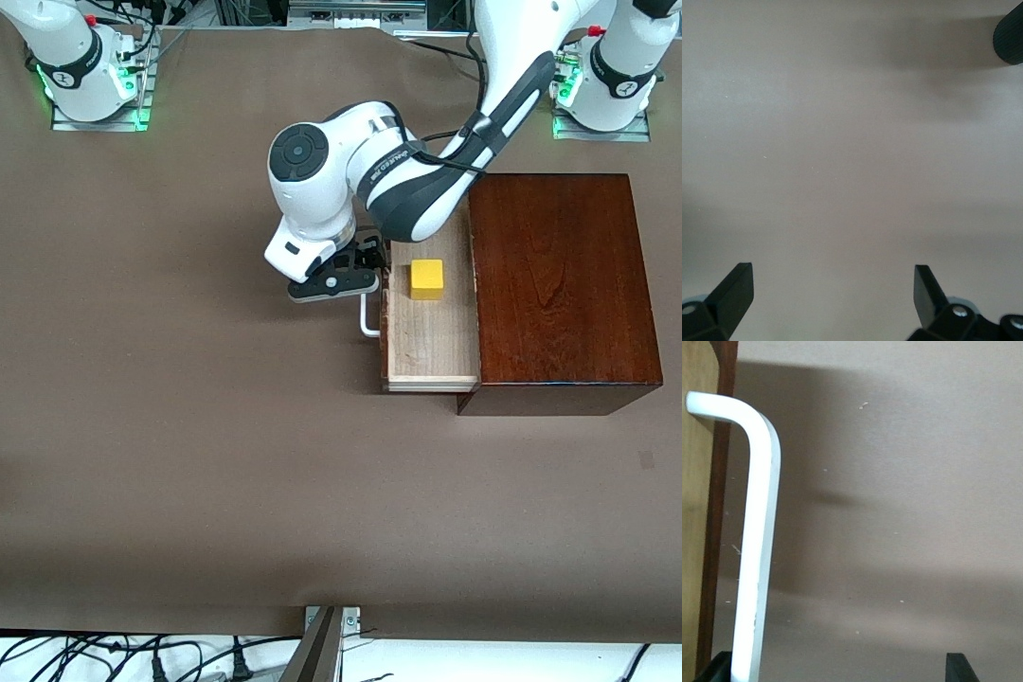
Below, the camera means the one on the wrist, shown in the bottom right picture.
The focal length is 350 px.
In camera coordinates, the handle at <755, 555> has a depth of 12.2 centimetres.
The spot at pixel <981, 365> lies at roughly 24.7 centimetres from the camera.
The distance from the camera to the spot at pixel <858, 521> is 26.7 centimetres.
